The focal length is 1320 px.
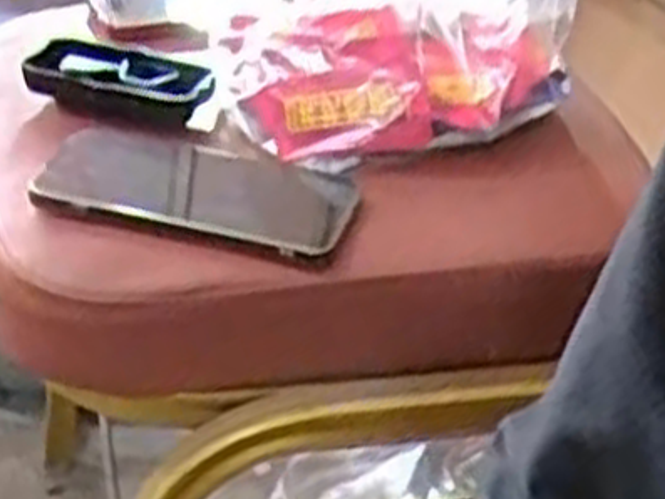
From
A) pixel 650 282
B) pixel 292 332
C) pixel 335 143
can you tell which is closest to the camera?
pixel 650 282

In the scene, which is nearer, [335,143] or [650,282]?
[650,282]

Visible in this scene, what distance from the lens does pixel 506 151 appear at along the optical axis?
766 millimetres

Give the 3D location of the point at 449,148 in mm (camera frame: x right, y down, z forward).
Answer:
(66, -58, 754)

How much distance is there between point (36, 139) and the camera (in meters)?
0.780

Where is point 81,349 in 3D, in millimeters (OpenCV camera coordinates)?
(-127, 50, 662)

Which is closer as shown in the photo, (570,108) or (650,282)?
(650,282)

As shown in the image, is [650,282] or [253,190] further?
[253,190]

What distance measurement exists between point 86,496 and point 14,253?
2.032 ft

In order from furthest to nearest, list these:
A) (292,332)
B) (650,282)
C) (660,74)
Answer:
(660,74) > (292,332) > (650,282)

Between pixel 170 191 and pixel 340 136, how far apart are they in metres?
0.104

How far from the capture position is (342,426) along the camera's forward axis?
69.2 centimetres

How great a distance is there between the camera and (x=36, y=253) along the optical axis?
2.191 feet

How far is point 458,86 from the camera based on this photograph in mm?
765

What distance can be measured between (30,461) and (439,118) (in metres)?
0.696

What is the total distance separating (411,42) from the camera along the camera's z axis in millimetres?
761

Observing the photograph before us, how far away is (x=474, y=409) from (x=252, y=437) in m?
0.121

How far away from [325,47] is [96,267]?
0.653 feet

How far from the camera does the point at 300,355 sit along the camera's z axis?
0.679 metres

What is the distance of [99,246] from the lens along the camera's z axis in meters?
0.668

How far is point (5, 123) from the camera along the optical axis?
792 millimetres

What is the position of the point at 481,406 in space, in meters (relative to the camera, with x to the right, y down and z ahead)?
(0.079, 0.083, 0.710)

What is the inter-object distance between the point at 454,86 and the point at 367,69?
0.054m
